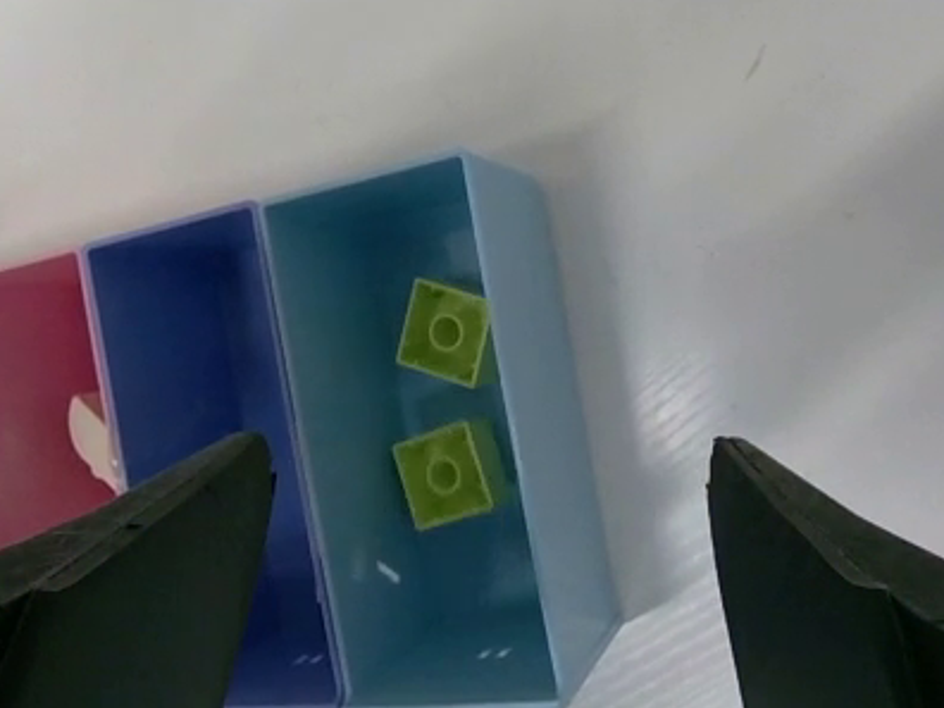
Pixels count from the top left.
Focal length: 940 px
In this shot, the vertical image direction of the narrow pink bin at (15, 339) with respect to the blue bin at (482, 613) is up.
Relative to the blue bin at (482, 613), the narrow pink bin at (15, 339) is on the left in the image.
